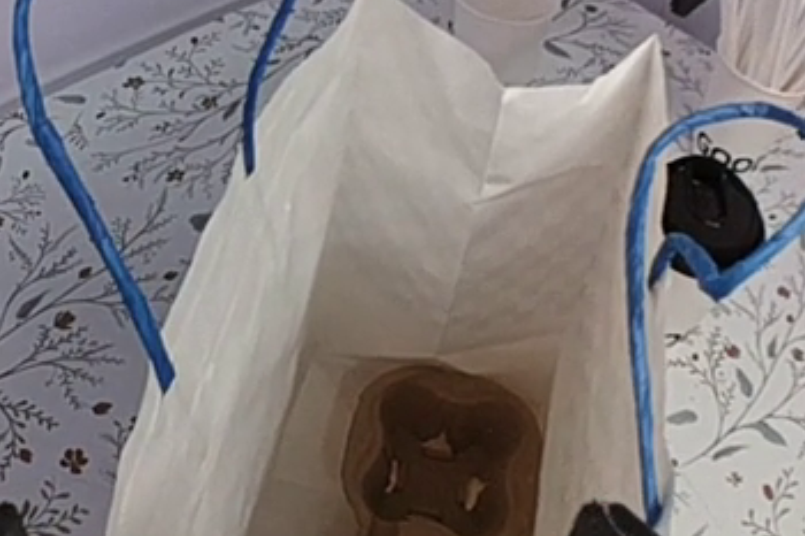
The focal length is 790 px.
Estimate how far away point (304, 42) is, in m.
0.73
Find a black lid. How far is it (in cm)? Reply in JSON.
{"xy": [709, 205], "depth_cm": 42.2}
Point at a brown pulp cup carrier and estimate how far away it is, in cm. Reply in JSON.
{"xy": [445, 447], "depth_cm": 42.2}
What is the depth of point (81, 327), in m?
0.50
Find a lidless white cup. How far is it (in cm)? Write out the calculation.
Pixel: (504, 5)
Edges: (455, 5), (546, 37)
Size in pixels = √((546 - 455)² + (37 - 5)²) = 96 px
Real size ≈ 7.5 cm
Distance from the camera = focal length × real size / size in pixels = 790 × 7.5 / 96 = 61.7 cm
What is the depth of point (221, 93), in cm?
67.9
